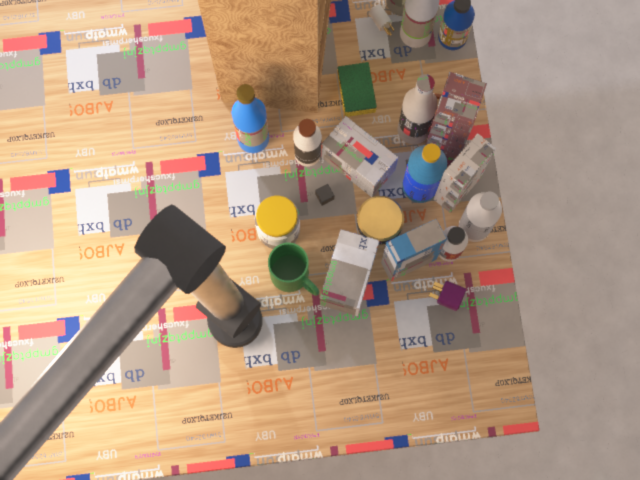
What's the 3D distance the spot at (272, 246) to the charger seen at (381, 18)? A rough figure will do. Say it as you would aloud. Forty-nine centimetres
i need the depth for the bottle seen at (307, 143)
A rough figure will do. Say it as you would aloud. One hundred eighty-seven centimetres
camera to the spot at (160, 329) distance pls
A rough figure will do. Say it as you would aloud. One hundred ninety-one centimetres
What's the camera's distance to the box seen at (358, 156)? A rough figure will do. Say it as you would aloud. One hundred ninety centimetres
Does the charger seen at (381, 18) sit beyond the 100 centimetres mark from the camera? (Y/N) Y
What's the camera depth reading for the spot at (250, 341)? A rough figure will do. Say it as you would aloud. One hundred eighty-eight centimetres
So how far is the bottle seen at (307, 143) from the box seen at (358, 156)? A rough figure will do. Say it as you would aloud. Ten centimetres
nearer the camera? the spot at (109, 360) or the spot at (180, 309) The spot at (109, 360)
